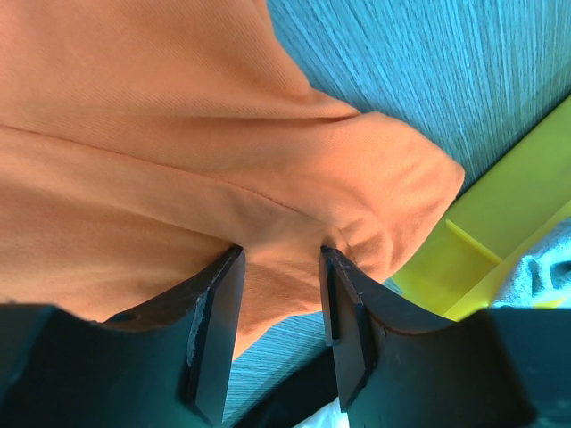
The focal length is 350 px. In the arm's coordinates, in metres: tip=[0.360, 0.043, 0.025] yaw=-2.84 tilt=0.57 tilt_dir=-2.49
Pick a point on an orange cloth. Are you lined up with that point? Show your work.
Orange cloth: pixel (167, 138)
Going straight down, the gripper lands at: (276, 250)
Gap right in the picture ≈ -0.033 m
Gap up in the picture ≈ 0.058 m
Picture right, in the arm's axes = (cos(yaw), sin(yaw)) = (cos(-2.84), sin(-2.84)) = (-0.955, -0.297)
Picture up, in the arm's axes = (-sin(yaw), cos(yaw)) = (0.297, -0.955)
Move = gap right · picture right + gap up · picture up = -0.033 · (-0.955, -0.297) + 0.058 · (0.297, -0.955) = (0.049, -0.046) m
New position = tip + move = (0.360, 0.043) + (0.049, -0.046) = (0.409, -0.003) m
Length of the move = √(0.049² + (-0.046)²) = 0.067 m
Lined up (within 0.02 m)? 0.067 ≥ 0.02, so no
